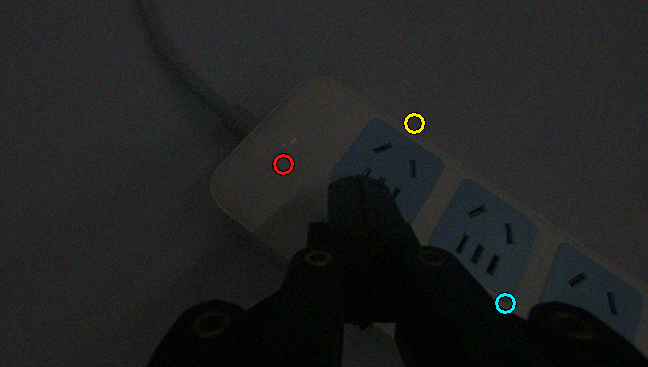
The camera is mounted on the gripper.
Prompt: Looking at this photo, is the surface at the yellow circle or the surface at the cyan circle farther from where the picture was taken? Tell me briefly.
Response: The farther one is the surface at the yellow circle.

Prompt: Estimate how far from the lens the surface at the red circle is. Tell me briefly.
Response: About 12.0 cm from the camera.

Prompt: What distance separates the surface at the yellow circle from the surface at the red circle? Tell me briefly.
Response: About 8.2 cm, straight-line.

